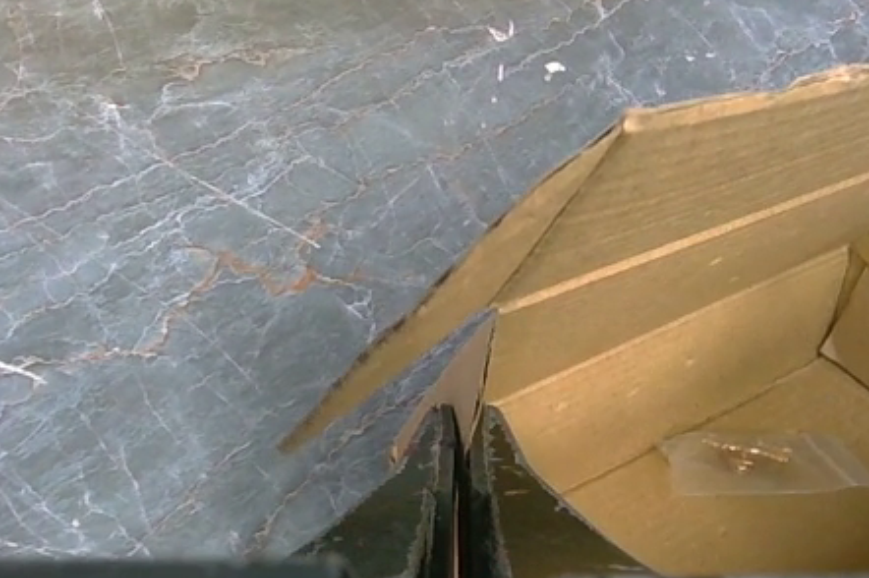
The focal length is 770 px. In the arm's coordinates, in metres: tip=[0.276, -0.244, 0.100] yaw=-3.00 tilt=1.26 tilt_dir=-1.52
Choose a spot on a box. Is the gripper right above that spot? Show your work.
Box: at (838, 293)
Spot straight below the gripper: (386, 504)
Error right in the image: about 0.146 m
Error up in the image: about 0.071 m
Image right, in the arm's axes = (cos(yaw), sin(yaw)) = (cos(-3.00), sin(-3.00)) = (-0.990, -0.141)
Image up, in the arm's axes = (-sin(yaw), cos(yaw)) = (0.141, -0.990)
Move = error right * image right + error up * image up = 0.146 * (-0.990, -0.141) + 0.071 * (0.141, -0.990) = (-0.135, -0.091) m
Goal = tip + move = (0.276, -0.244) + (-0.135, -0.091) = (0.141, -0.335) m
Distance to move = sqrt((-0.135)^2 + (-0.091)^2) = 0.163 m
Lined up (within 0.02 m)? 0.163 >= 0.02, so no
